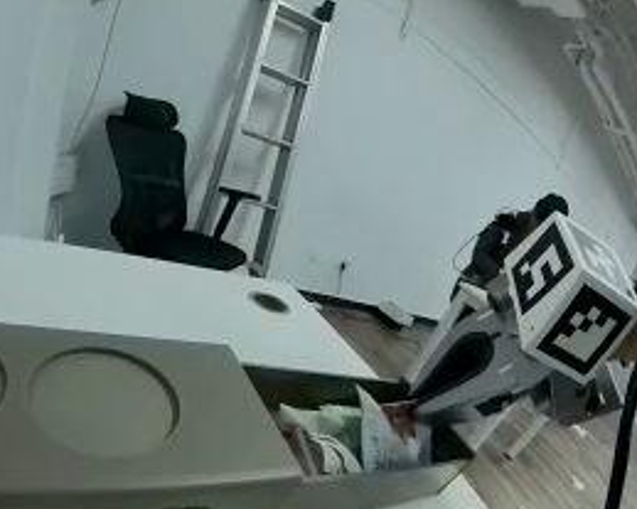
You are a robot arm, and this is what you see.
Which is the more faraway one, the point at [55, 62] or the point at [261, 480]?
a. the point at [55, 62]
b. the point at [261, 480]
a
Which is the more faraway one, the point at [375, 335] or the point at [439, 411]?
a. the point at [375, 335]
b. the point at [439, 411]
a
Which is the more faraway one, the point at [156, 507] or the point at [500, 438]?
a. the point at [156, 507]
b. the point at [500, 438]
b
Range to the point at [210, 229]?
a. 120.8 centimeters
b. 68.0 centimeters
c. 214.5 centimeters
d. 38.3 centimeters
c
